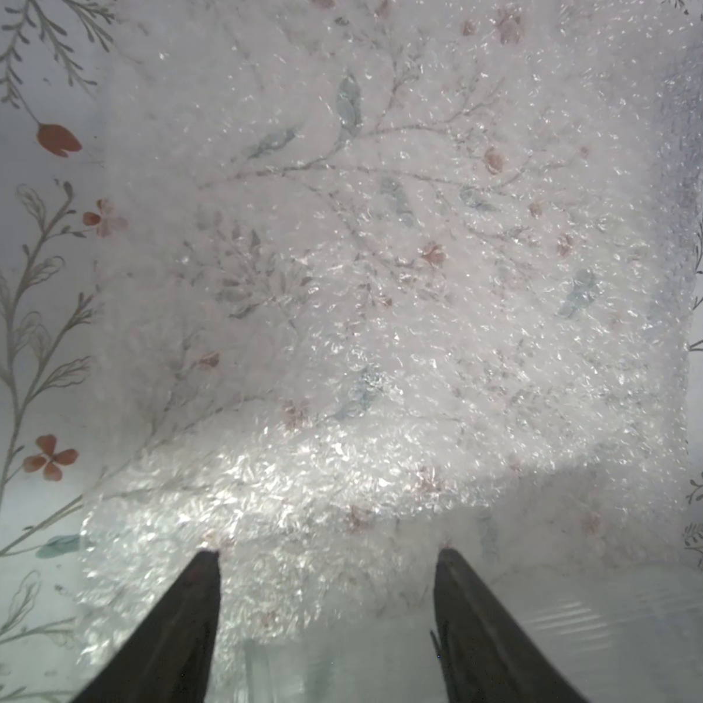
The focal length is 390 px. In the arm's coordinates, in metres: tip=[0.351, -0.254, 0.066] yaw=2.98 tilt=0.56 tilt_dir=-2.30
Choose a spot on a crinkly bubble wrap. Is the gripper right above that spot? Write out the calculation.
Crinkly bubble wrap: at (397, 269)
Going straight down, the gripper lands at: (292, 487)
Offset right in the image ≈ 0.044 m
Offset up in the image ≈ 0.080 m
Image right, in the arm's axes = (cos(yaw), sin(yaw)) = (cos(2.98), sin(2.98)) = (-0.987, 0.161)
Image up, in the arm's axes = (-sin(yaw), cos(yaw)) = (-0.161, -0.987)
Move = offset right × image right + offset up × image up = 0.044 × (-0.987, 0.161) + 0.080 × (-0.161, -0.987) = (-0.056, -0.072) m
Goal = tip + move = (0.351, -0.254) + (-0.056, -0.072) = (0.295, -0.326) m
Length of the move = √((-0.056)² + (-0.072)²) = 0.091 m
Lined up (within 0.02 m)? 0.091 ≥ 0.02, so no
